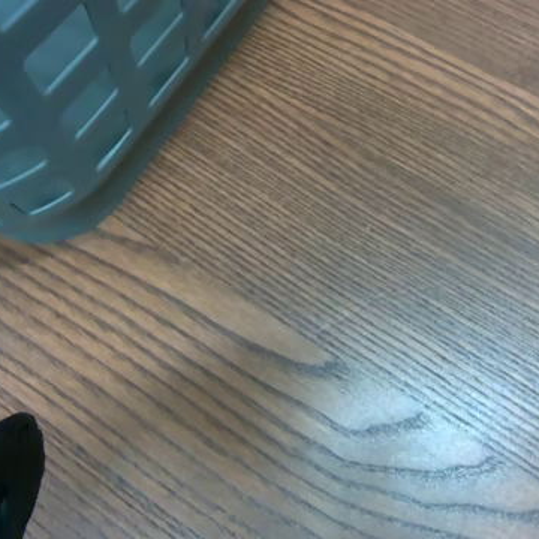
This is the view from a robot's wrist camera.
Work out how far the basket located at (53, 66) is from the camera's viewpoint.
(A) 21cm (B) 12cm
(B) 12cm
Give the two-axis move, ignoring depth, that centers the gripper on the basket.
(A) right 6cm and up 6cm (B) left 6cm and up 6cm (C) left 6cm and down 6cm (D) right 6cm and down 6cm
(B) left 6cm and up 6cm
